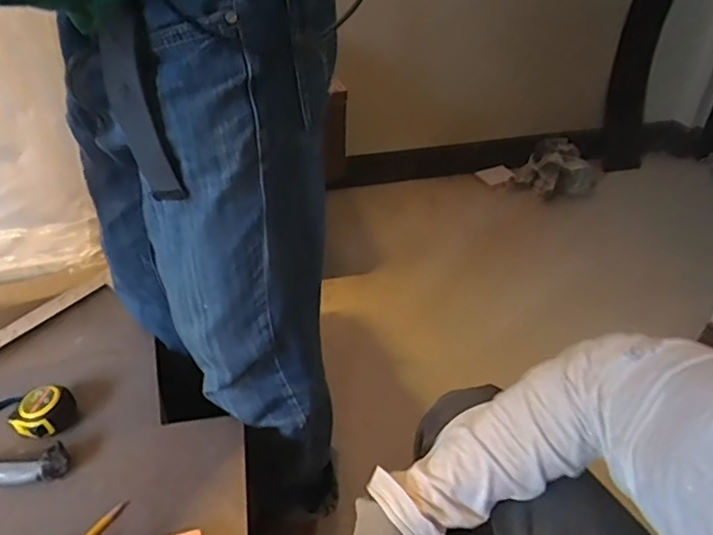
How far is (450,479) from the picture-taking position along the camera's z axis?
18.65 inches

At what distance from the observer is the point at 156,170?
20.61 inches

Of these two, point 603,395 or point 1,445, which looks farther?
point 1,445

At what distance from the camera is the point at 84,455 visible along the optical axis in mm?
659

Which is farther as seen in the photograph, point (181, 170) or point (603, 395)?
point (181, 170)

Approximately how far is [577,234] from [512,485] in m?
1.262

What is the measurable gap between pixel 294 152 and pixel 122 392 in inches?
16.08

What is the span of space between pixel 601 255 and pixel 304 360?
3.831ft

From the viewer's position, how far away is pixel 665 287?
4.986ft

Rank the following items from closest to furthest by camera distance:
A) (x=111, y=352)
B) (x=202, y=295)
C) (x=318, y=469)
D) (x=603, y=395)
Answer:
(x=603, y=395), (x=202, y=295), (x=111, y=352), (x=318, y=469)

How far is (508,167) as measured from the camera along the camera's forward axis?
64.94 inches

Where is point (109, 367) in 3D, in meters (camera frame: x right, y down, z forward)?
(-0.344, 0.139, 0.776)

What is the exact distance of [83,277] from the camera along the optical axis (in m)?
0.919

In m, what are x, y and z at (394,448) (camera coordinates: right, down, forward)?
(0.074, 0.355, 1.137)

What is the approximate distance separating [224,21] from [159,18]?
2.18 inches

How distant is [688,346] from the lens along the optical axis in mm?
402

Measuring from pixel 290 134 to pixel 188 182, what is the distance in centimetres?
11.8

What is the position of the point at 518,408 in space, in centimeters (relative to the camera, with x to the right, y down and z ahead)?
(13.4, 11.6, 48.5)

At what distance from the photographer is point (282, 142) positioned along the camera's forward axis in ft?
1.898

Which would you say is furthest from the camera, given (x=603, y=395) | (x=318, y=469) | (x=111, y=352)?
(x=318, y=469)

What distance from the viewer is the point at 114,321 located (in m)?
0.827

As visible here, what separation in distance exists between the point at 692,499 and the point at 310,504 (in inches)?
25.92

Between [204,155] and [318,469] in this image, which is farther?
[318,469]
